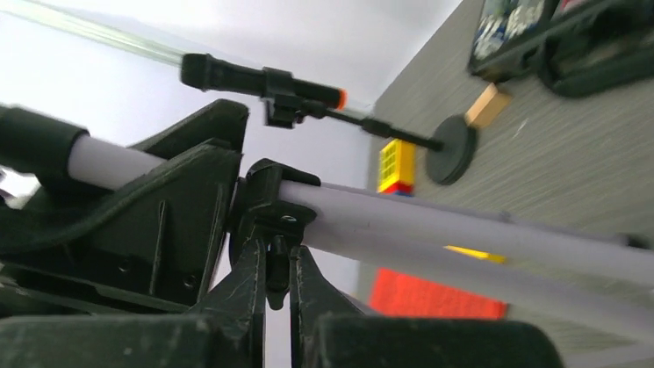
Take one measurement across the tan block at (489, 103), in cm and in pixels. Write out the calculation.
Actual size ≈ 5.6 cm
Endpoints: (472, 125), (501, 90)
Size in pixels = √((501 - 472)² + (125 - 90)²) = 45 px
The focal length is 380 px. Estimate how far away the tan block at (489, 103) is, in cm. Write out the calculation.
Distance from the camera = focal length · actual size / size in pixels = 380 · 5.6 / 45 = 47.3 cm
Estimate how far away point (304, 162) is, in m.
0.941
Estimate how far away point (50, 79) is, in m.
0.811
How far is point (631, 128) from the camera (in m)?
0.328
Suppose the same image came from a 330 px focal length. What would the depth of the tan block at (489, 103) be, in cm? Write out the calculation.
Distance from the camera = focal length · actual size / size in pixels = 330 · 5.6 / 45 = 41.1 cm
